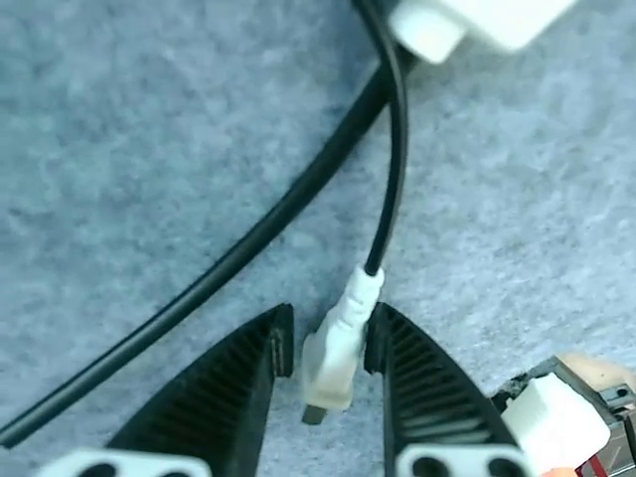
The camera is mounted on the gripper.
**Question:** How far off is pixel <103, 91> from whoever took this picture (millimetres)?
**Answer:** 84 mm

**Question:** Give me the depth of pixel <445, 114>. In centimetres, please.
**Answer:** 10.1 cm

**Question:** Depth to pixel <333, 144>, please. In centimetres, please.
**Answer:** 9.7 cm

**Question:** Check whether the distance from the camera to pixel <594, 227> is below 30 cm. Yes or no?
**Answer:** Yes

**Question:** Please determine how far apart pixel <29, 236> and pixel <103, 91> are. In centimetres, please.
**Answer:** 3.9 cm

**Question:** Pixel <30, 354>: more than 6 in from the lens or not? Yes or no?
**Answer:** No

